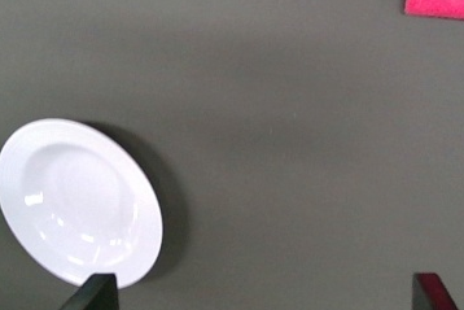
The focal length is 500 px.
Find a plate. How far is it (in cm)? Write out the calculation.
Position in the image: (79, 205)
Edge pixels: (11, 136), (146, 272)
Size in pixels = √((146 − 11)² + (272 − 136)²) = 192 px
Physical size ≈ 22.0 cm
Depth = focal length × physical size ÷ size in pixels = 500 × 22.0 ÷ 192 = 57.3 cm
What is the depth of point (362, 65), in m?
0.472
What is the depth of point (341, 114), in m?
0.493
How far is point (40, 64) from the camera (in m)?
0.570
